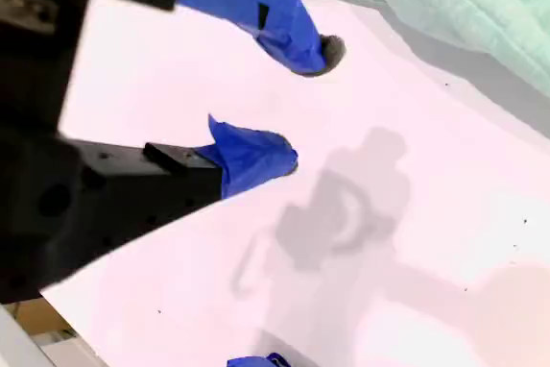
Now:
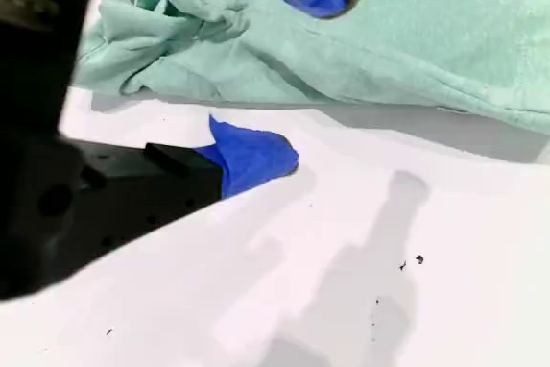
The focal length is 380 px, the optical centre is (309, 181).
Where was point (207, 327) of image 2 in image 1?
[310, 221]
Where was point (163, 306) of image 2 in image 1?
[260, 192]
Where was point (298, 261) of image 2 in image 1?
[428, 165]
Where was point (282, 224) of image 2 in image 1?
[412, 116]
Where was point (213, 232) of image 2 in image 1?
[322, 115]
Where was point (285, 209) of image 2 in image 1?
[418, 98]
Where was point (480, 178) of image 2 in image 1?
out of view
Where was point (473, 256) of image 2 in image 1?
out of view
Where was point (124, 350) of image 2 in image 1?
[219, 228]
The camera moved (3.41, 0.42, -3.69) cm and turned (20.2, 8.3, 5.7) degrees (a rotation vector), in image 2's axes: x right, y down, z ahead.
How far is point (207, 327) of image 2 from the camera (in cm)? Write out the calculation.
Match in image 1: (310, 221)
Lens distortion: small
With the camera's turn undone = (310, 221) rotated by (-20.2, -8.3, -5.7) degrees = (263, 372)
Shift in x = 263 - 207 = 56 px
Pixels from centre = 263 - 309 = -46 px
Depth = (focal length * move right - pixels from centre * move ahead) / shift = (380 * 3.41 - (-46) * (-3.69)) / 56 = (1295.8 - 169.74) / 56 = 1126.06 / 56 = 20.1 cm
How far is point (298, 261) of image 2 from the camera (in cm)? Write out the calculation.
Match in image 1: (428, 165)
Lens distortion: small
With the camera's turn undone = (428, 165) rotated by (-20.2, -8.3, -5.7) degrees = (378, 292)
Shift in x = 378 - 298 = 80 px
Pixels from centre = 378 - 309 = 69 px
Depth = (focal length * move right - pixels from centre * move ahead) / shift = (380 * 3.41 - 69 * (-3.69)) / 80 = (1295.8 - (-254.61)) / 80 = 1550.41 / 80 = 19.4 cm
